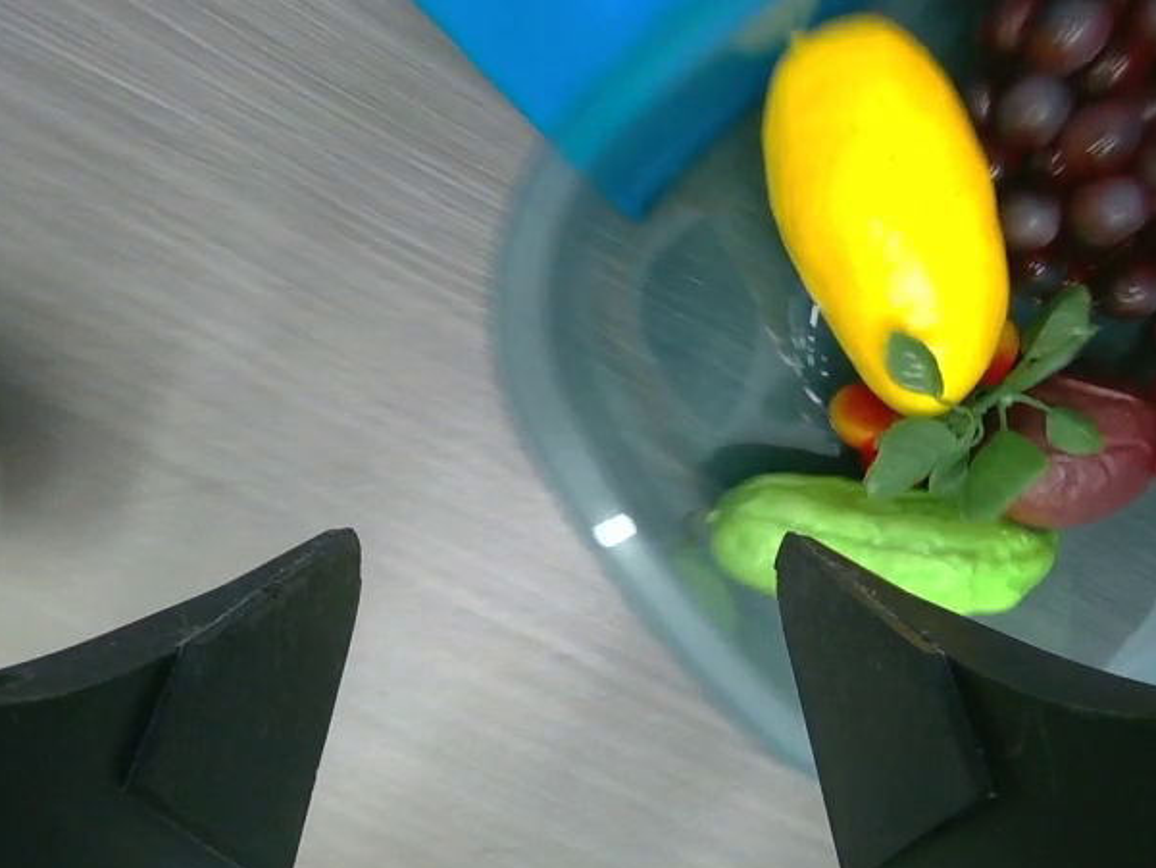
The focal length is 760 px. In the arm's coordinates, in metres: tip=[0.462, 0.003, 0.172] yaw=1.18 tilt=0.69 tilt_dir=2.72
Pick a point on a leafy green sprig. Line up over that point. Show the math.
Leafy green sprig: pixel (980, 434)
Where the gripper would land: (562, 439)
Offset right in the image ≈ 0.133 m
Offset up in the image ≈ 0.011 m
Image right, in the arm's axes = (cos(yaw), sin(yaw)) = (cos(1.18), sin(1.18)) = (0.381, 0.925)
Image up, in the arm's axes = (-sin(yaw), cos(yaw)) = (-0.925, 0.381)
Move = offset right · image right + offset up · image up = 0.133 · (0.381, 0.925) + 0.011 · (-0.925, 0.381) = (0.040, 0.127) m
New position = tip + move = (0.462, 0.003) + (0.040, 0.127) = (0.502, 0.130) m
Distance to move = √(0.040² + 0.127²) = 0.133 m
Lined up before the move (within 0.02 m)? 0.133 ≥ 0.02, so no
